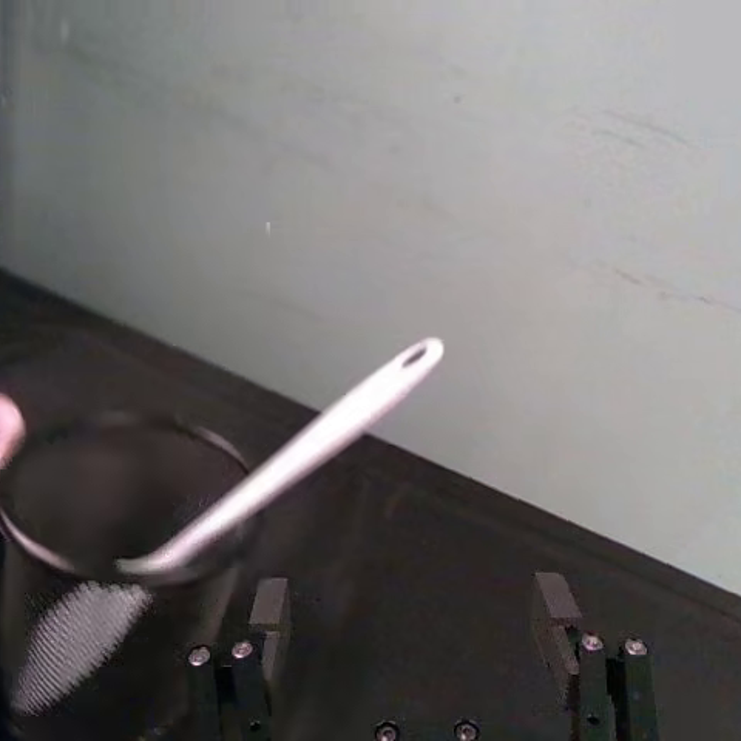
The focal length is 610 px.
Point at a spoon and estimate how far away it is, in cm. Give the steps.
Position in the image: (301, 448)
Endpoints: (135, 577), (444, 348)
Span in pixels = √((444 - 135)² + (577 - 348)²) = 385 px
Physical span ≈ 12.5 cm
Distance = focal length · physical span / span in pixels = 610 · 12.5 / 385 = 19.8 cm
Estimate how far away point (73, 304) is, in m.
0.502
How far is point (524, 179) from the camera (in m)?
0.671
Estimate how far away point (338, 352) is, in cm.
81.2
